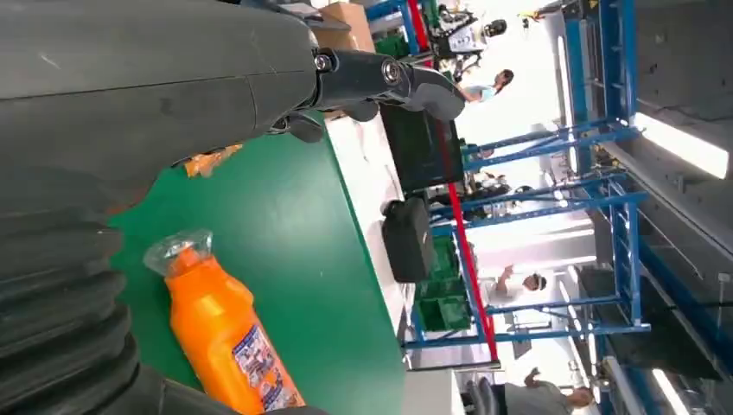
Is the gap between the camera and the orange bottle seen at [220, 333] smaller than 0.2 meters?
No.
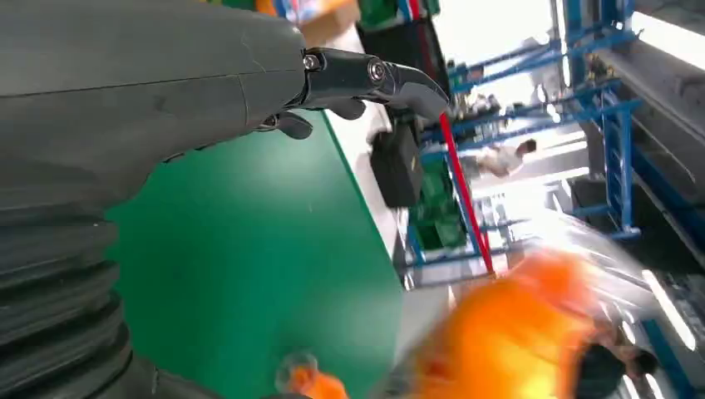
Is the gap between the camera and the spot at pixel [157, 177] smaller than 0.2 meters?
No.
